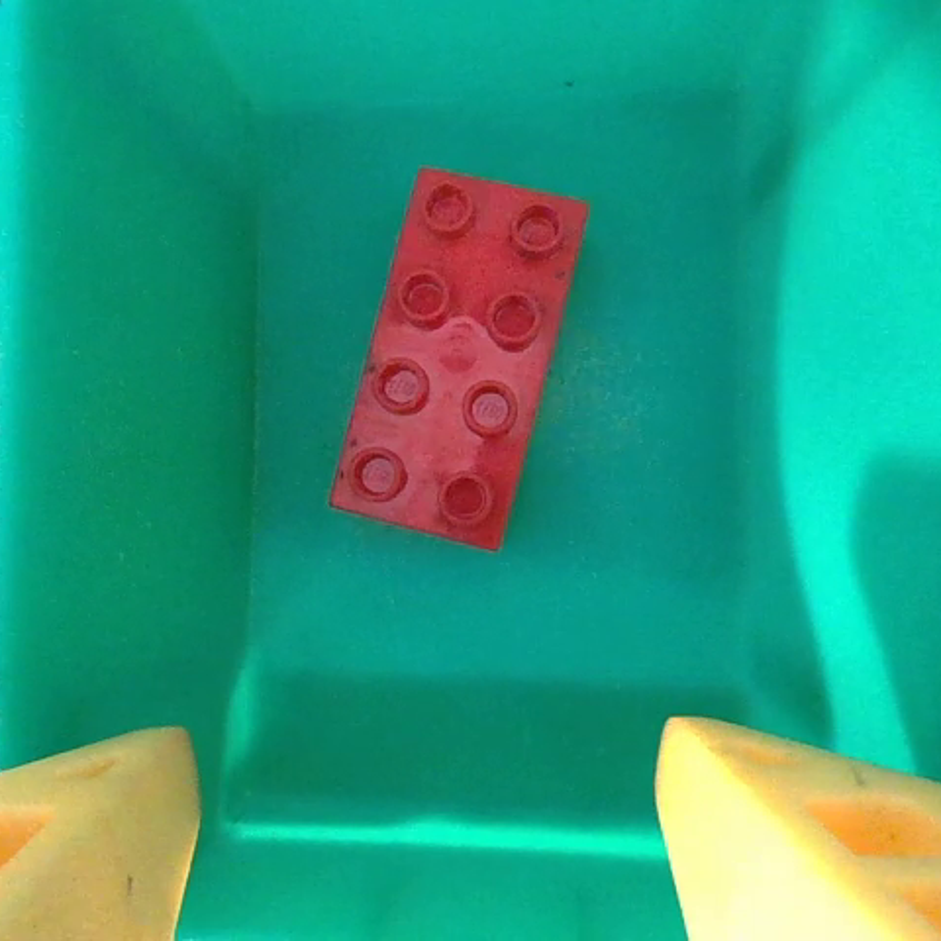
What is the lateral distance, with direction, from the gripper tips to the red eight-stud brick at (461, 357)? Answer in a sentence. For the fingers to line up with the red eight-stud brick at (461, 357), the hand should shift 6 mm to the right.
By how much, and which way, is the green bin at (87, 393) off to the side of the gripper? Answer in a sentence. For the fingers to line up with the green bin at (87, 393), the hand should shift 42 mm to the left.
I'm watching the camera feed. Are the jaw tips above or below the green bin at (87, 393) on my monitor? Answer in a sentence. The jaw tips appear below the green bin at (87, 393) in the picture.
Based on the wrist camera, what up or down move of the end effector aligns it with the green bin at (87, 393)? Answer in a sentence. Looking through the wrist camera, the vertical separation between the gripper's forward line and the green bin at (87, 393) is 40 mm up.
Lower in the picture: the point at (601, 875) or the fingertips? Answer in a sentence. The point at (601, 875) is lower in the picture.
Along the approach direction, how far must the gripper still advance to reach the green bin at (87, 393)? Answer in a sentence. The approach-axis offset between the TCP and the green bin at (87, 393) is 20 mm.
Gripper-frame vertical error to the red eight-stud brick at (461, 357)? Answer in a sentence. For the arm to point straight at the red eight-stud brick at (461, 357), its up/down shift in the gripper's own frame is 33 mm up.
